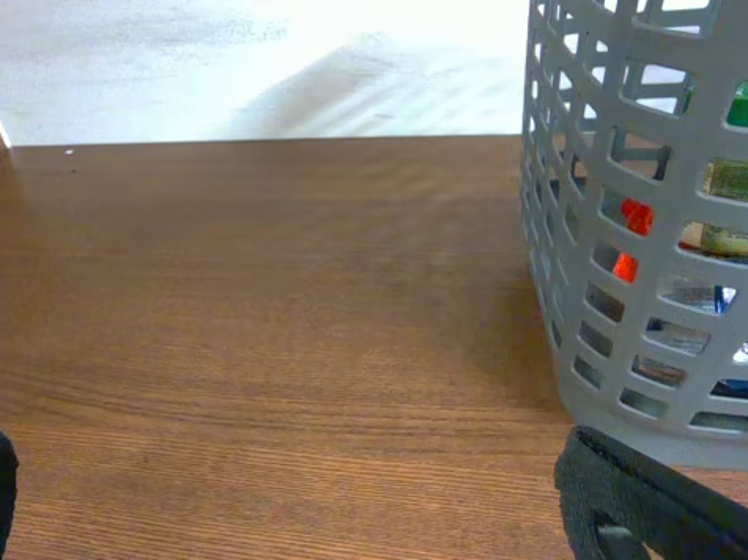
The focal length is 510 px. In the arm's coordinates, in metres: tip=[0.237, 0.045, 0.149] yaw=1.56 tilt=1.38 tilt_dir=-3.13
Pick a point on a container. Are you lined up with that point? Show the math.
Container: at (635, 422)
Going straight down, the gripper lands: below the picture
Error right in the picture: about 0.149 m
Error up in the picture: about 0.099 m
Picture right, in the arm's axes = (cos(yaw), sin(yaw)) = (cos(1.56), sin(1.56)) = (0.011, 1.000)
Picture up, in the arm's axes = (-sin(yaw), cos(yaw)) = (-1.000, 0.011)
Move = error right * picture right + error up * picture up = 0.149 * (0.011, 1.000) + 0.099 * (-1.000, 0.011) = (-0.097, 0.150) m
New position = tip + move = (0.237, 0.045) + (-0.097, 0.150) = (0.140, 0.195) m
Length of the move = sqrt((-0.097)^2 + 0.150^2) = 0.179 m
Lined up (within 0.02 m)? 0.179 >= 0.02, so no
